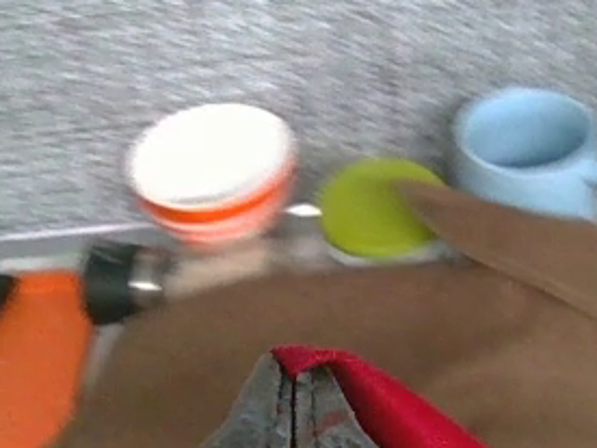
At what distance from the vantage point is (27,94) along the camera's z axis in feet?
2.07

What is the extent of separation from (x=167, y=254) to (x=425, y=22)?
9.50 inches

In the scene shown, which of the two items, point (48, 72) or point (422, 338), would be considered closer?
point (422, 338)

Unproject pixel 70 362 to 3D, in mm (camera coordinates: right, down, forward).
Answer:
(-155, 95, 574)

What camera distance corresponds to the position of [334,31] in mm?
607

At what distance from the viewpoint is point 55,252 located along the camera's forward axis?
679 millimetres

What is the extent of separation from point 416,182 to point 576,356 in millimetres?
150

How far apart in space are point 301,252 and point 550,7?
9.63 inches

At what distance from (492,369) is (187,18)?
32.6cm

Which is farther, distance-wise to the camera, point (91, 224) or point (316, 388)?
point (91, 224)

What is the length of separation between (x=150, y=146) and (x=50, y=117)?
0.288 ft

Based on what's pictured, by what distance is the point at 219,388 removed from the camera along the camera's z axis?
486 mm

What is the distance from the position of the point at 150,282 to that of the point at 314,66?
199 millimetres

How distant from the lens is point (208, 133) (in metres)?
0.63

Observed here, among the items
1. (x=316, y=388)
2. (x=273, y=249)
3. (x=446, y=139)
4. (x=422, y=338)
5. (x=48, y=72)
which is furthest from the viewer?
(x=446, y=139)

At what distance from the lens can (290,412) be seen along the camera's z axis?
0.374 ft

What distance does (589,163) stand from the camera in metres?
0.53

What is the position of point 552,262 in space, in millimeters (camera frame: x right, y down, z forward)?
(137, 21, 453)

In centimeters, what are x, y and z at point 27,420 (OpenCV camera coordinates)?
(-17.7, 12.9, 54.7)

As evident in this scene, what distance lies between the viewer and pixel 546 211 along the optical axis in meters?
0.54

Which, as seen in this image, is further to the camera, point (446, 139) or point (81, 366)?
point (446, 139)

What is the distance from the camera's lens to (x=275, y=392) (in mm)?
121

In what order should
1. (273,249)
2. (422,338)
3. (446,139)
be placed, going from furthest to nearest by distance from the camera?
(446,139)
(273,249)
(422,338)
